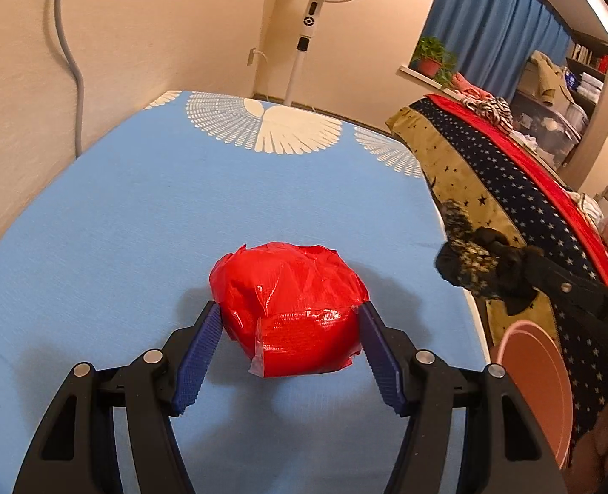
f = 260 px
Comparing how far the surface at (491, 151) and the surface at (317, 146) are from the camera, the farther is the surface at (491, 151).
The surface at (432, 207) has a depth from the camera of three hundred sixteen millimetres.
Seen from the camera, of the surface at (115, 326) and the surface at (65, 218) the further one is the surface at (65, 218).
